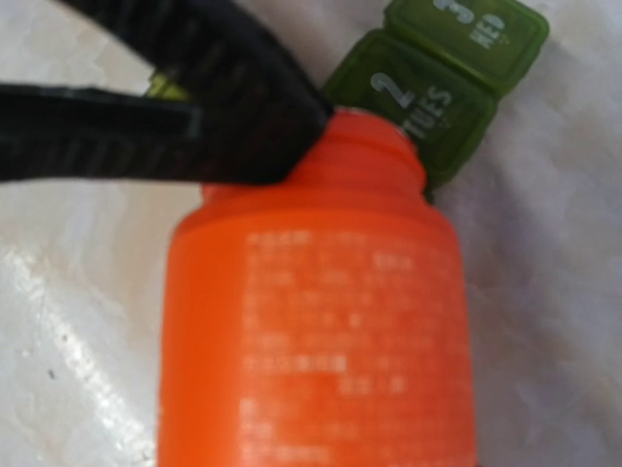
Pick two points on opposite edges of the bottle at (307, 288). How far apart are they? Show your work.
True size ≈ 4.5 cm
Opposite edges: (167, 288), (463, 288)
Apparent size = 463 - 167 = 296 px
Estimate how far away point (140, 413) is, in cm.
13.6
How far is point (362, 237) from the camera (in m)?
0.063
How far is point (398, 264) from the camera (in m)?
0.064
